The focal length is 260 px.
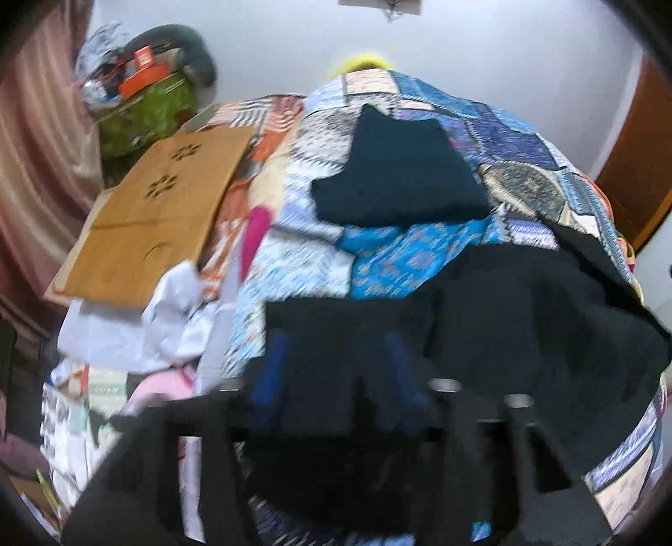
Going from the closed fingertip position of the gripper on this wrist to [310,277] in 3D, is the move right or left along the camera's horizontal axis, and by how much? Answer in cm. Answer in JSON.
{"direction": "left", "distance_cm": 3.2}

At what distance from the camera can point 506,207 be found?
0.288 metres

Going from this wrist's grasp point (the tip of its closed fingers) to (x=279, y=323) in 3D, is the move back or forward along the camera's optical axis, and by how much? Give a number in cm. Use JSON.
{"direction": "forward", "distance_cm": 9.4}

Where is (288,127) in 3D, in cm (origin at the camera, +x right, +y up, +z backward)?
(-15.3, 45.4, -71.9)

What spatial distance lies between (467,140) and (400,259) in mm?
418

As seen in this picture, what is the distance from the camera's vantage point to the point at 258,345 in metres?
0.221

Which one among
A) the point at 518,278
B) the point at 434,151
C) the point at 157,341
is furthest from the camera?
the point at 434,151

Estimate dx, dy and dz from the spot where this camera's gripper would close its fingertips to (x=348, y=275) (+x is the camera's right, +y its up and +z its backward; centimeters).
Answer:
(1.4, 3.0, -19.5)

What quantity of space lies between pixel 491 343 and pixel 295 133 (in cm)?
56.2

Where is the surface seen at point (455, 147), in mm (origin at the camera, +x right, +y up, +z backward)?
(276, 288, -507)

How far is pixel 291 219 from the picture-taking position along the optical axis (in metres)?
0.320

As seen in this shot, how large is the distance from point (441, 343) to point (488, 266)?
9.3 centimetres

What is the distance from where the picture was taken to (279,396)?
76 mm

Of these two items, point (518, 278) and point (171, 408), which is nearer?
point (171, 408)

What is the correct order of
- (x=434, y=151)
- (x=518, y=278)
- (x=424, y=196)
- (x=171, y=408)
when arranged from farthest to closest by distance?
(x=434, y=151) → (x=424, y=196) → (x=518, y=278) → (x=171, y=408)

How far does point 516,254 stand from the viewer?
217mm

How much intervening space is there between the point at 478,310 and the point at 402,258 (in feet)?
0.465

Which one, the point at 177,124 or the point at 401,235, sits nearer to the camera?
the point at 401,235

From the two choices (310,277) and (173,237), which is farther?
(173,237)

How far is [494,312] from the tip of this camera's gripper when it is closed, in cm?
15.1

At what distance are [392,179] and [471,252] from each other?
7.30 inches

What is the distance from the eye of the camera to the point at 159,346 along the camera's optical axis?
260 millimetres

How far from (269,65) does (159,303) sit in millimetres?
1419

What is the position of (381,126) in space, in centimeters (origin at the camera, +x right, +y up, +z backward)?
(8.8, 29.1, -45.6)

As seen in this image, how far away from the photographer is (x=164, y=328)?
263mm

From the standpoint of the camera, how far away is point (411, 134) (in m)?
0.451

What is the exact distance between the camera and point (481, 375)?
6.42 inches
